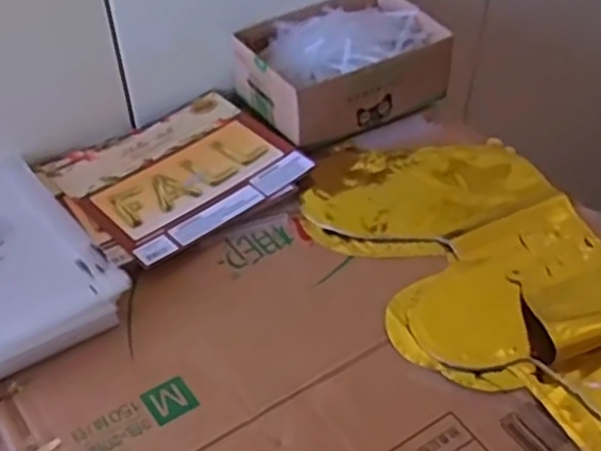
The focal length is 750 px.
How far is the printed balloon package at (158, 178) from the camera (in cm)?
69.1
